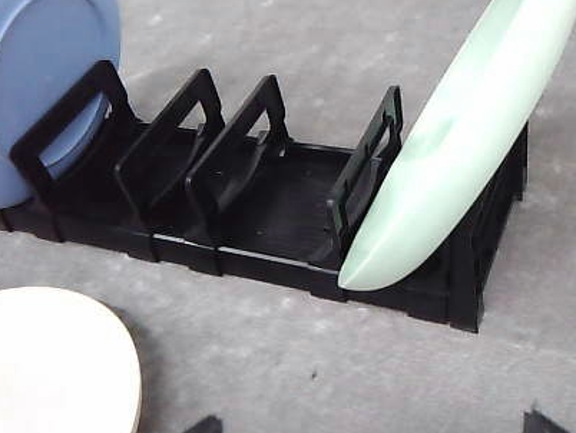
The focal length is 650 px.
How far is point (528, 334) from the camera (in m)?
0.351
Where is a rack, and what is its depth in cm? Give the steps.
Position in the image: (219, 200)
Opposite edges: (223, 273), (266, 76)
Size in the image = sqrt((266 - 223)^2 + (273 - 76)^2) = 202 px
Physical size: about 12.7 cm
Distance = focal length * physical size / size in the image = 650 * 12.7 / 202 = 40.9 cm
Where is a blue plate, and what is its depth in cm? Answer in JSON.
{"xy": [9, 17], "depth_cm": 36.3}
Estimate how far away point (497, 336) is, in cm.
35.3
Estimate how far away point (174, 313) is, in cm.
40.0
